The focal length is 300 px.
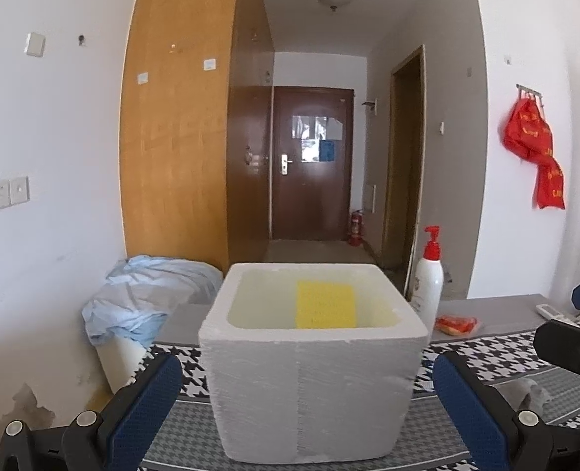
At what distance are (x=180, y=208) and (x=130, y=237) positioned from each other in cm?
34.6

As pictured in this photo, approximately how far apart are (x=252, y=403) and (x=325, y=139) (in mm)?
3837

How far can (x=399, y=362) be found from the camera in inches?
8.38

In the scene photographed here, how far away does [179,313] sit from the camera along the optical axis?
56.9 cm

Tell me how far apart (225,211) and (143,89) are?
787 mm

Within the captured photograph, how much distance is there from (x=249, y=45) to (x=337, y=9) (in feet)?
3.950

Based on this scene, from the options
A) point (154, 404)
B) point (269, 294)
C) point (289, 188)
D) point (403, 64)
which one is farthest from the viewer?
point (289, 188)

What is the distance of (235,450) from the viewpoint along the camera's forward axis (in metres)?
0.237

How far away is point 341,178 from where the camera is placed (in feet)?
12.737

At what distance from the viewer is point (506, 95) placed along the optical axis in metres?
1.159

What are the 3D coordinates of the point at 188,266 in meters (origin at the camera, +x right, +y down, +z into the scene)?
(-0.493, 0.141, 1.413)

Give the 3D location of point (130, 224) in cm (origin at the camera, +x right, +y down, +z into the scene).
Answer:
(-85.1, -7.6, 146.4)

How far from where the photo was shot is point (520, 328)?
47.1 cm

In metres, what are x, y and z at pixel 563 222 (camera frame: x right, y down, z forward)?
(1.665, -0.132, 1.295)

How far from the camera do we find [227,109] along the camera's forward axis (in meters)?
1.329

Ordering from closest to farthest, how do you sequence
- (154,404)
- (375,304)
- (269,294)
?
(154,404) → (375,304) → (269,294)

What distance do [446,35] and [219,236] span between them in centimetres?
188.6

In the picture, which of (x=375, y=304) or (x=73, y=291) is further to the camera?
(x=73, y=291)

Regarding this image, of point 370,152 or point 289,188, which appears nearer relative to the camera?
point 370,152

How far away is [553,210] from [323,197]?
2.889 metres

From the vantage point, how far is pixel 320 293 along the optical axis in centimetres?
30.9

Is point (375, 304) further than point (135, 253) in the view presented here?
No

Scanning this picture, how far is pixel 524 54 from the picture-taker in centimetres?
108.3
